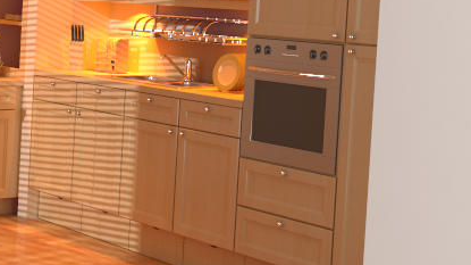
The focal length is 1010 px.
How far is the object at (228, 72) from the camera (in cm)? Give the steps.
Endpoints: (228, 53), (228, 90)
Real size ≈ 19.9 cm
Apparent size = 90 - 53 = 37 px
Depth = focal length * real size / apparent size = 1010 * 19.9 / 37 = 543.2 cm
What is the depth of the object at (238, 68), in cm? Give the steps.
Endpoints: (237, 53), (236, 89)
Real size ≈ 19.3 cm
Apparent size = sqrt((237 - 236)^2 + (89 - 53)^2) = 36 px
Depth = focal length * real size / apparent size = 1010 * 19.3 / 36 = 541.5 cm
